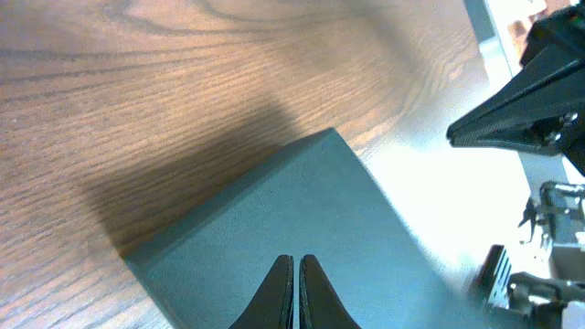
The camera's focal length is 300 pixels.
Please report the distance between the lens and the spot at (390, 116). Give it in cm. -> 51.2 cm
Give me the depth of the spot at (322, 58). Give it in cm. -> 42.7 cm
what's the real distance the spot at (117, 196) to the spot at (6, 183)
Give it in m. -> 0.068 m
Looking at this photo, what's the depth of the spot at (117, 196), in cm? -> 24.4 cm
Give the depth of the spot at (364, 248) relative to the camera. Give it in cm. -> 25.6 cm
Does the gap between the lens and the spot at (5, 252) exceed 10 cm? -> yes
